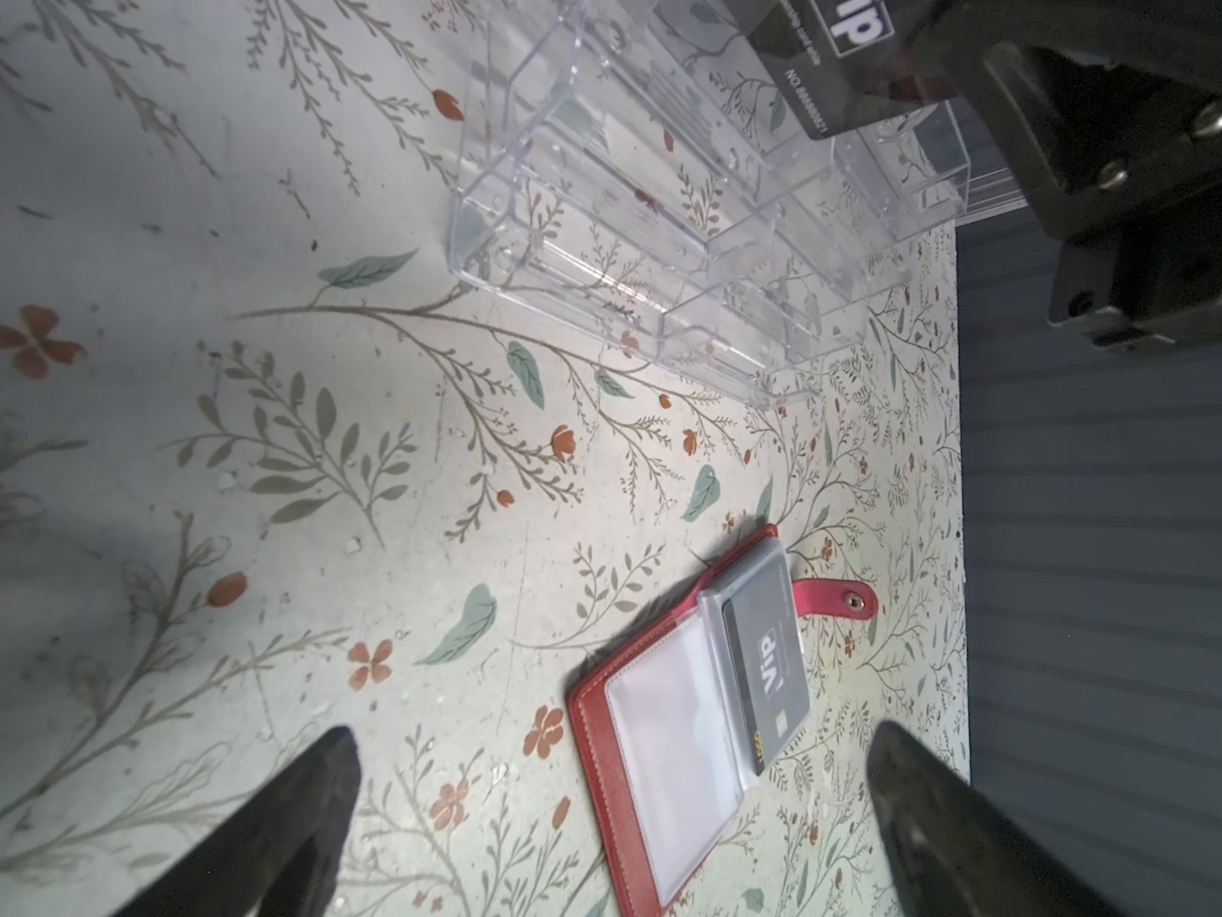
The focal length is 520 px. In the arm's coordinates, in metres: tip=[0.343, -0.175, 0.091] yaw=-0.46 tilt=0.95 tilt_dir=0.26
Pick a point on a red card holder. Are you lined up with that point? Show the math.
Red card holder: pixel (820, 597)
Where the gripper would land if it went straight down: (423, 668)
Gap right in the image ≈ 0.228 m
Gap up in the image ≈ -0.005 m (measured parallel to the ground, though from here the point appears above the landing spot)
Image right, in the arm's axes = (cos(yaw), sin(yaw)) = (cos(-0.46), sin(-0.46)) = (0.896, -0.444)
Image up, in the arm's axes = (-sin(yaw), cos(yaw)) = (0.444, 0.896)
Move = gap right × image right + gap up × image up = 0.228 × (0.896, -0.444) + (-0.005) × (0.444, 0.896) = (0.202, -0.106) m
Target = tip + move = (0.343, -0.175) + (0.202, -0.106) = (0.545, -0.281) m
Distance to move = √(0.202² + (-0.106)²) = 0.228 m
Lined up (within 0.02 m)? 0.228 ≥ 0.02, so no
